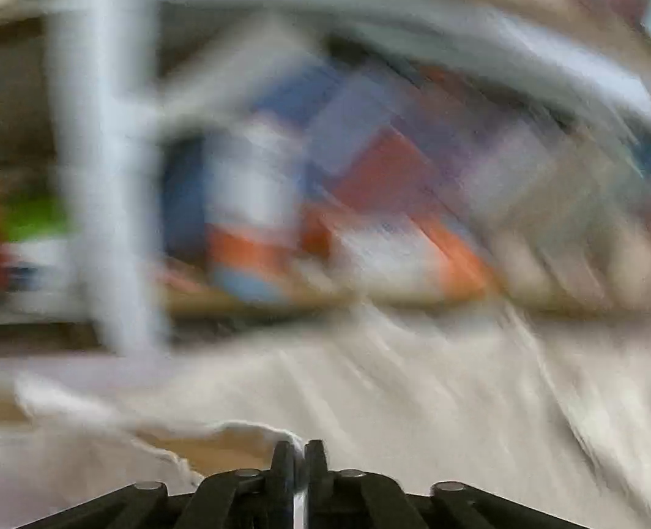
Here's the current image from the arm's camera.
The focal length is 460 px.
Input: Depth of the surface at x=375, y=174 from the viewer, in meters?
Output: Around 0.435 meters.
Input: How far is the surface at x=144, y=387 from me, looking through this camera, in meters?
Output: Around 0.318 meters.
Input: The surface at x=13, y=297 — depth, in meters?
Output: Around 0.387 meters.
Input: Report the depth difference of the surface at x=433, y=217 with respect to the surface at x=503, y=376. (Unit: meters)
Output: Around 0.107 meters.
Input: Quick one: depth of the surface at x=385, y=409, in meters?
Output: Around 0.315 meters.
